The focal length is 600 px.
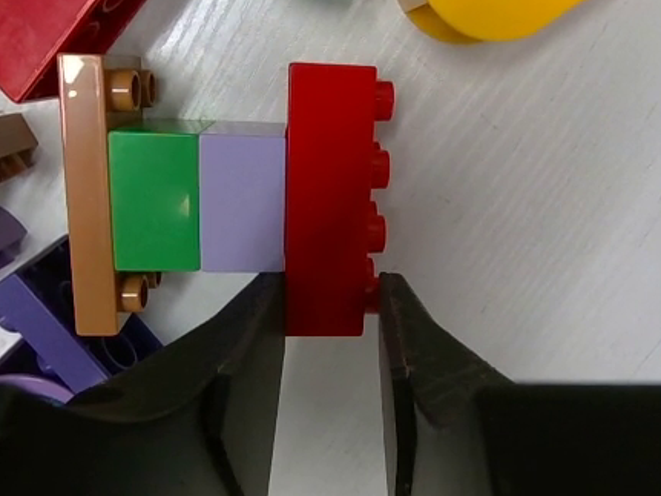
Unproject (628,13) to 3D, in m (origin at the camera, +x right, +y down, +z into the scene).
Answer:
(0.081, -0.064, 0.157)

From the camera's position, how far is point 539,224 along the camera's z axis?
17.3 cm

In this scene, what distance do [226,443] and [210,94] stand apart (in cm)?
10.2

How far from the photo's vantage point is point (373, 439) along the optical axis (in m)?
0.192

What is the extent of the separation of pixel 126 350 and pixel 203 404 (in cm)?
9.6

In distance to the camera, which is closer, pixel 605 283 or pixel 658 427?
pixel 658 427

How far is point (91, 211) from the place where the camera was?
134mm

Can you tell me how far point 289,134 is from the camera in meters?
0.133

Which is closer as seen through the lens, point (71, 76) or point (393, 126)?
point (71, 76)

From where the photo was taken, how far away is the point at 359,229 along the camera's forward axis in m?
0.140

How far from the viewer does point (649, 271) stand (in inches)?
7.04

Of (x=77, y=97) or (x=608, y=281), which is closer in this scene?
(x=77, y=97)

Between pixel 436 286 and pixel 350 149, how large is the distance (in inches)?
2.37

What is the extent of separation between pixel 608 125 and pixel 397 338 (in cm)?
10.6

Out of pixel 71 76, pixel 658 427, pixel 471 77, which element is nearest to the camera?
pixel 658 427

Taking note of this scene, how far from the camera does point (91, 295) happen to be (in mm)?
139

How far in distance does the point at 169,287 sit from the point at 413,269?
0.070 meters

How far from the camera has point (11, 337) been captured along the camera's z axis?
17.6 centimetres

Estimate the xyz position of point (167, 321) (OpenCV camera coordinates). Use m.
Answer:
(-0.047, 0.021, 0.177)

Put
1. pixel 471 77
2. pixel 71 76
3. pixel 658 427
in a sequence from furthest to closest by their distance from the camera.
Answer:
pixel 471 77 → pixel 71 76 → pixel 658 427

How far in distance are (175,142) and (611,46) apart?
0.389ft

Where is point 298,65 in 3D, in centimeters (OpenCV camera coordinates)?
(-0.7, -4.0, 13.0)

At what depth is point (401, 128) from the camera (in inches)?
6.43
